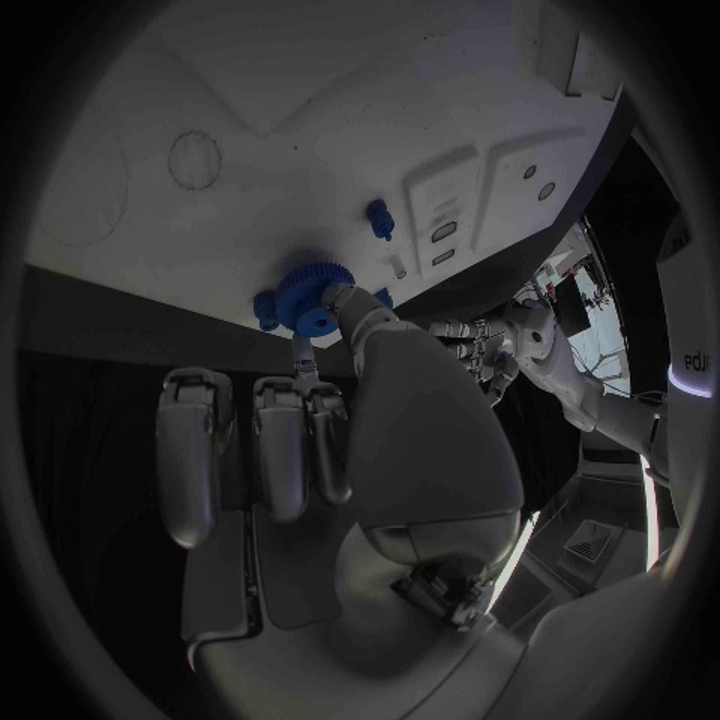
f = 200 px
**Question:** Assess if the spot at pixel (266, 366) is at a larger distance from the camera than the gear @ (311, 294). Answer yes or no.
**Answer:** yes

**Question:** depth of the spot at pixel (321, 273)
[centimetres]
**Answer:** Close to 12.9 centimetres.

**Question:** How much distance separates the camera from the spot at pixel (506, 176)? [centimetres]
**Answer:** Depth: 10.1 centimetres.

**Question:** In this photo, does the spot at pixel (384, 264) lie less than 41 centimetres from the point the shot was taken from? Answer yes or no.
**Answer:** yes

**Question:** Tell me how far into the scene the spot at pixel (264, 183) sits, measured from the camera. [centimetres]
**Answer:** The depth is 7.7 centimetres.

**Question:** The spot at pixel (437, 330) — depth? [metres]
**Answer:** 0.265 metres from the camera.

